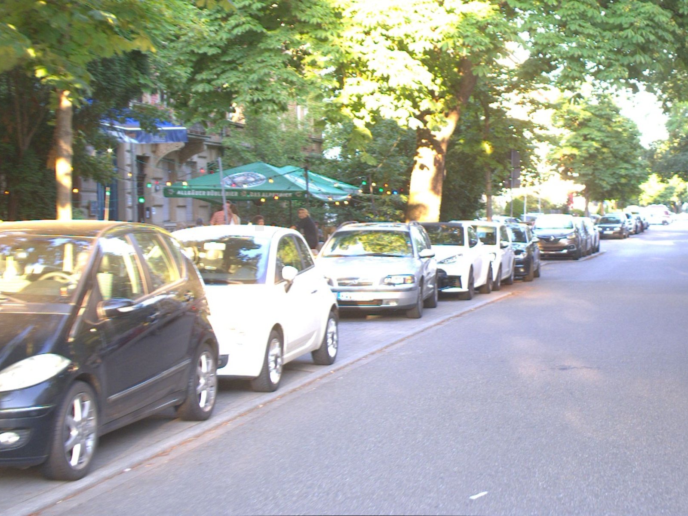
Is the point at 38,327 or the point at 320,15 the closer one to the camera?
the point at 38,327

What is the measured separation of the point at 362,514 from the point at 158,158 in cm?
3804

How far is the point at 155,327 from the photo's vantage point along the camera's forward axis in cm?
1009

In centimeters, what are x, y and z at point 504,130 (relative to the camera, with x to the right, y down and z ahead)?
(509, -404, 4680)

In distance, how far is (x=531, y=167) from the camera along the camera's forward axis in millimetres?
48794

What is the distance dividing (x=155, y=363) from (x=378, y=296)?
1164 centimetres

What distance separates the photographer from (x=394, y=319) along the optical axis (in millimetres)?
21080

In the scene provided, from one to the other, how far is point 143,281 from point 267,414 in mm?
1877

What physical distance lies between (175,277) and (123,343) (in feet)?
4.57

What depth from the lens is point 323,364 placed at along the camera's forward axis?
598 inches

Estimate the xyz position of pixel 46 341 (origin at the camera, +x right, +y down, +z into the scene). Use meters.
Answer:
(-1.80, 0.50, 8.92)

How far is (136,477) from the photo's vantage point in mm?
9149

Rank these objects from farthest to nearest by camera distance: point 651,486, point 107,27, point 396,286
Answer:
point 396,286
point 107,27
point 651,486

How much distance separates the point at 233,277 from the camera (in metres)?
13.6

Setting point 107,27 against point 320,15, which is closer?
point 107,27

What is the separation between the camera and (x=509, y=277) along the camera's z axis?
105ft

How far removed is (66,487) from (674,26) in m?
24.2

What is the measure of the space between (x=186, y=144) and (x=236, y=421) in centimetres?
3426

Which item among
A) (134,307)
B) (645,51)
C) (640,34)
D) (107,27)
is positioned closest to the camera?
(134,307)

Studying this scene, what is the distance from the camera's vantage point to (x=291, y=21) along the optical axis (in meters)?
31.1

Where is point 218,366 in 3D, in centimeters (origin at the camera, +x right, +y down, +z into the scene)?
(-100, 85, 1167)

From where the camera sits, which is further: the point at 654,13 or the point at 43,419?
the point at 654,13

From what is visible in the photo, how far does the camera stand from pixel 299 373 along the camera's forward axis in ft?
47.0
